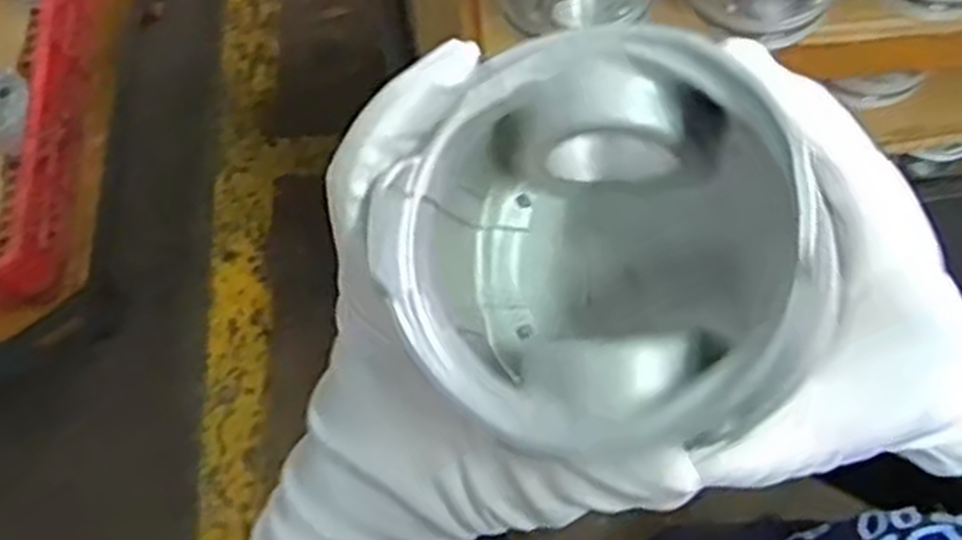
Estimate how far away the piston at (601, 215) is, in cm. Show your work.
Edge pixels: (366, 246), (836, 246)
True span: about 12.6 cm
Apparent span = 836 - 366 = 470 px
Focal length: about 1000 px
Distance from the camera = focal length * true span / apparent span = 1000 * 12.6 / 470 = 26.8 cm
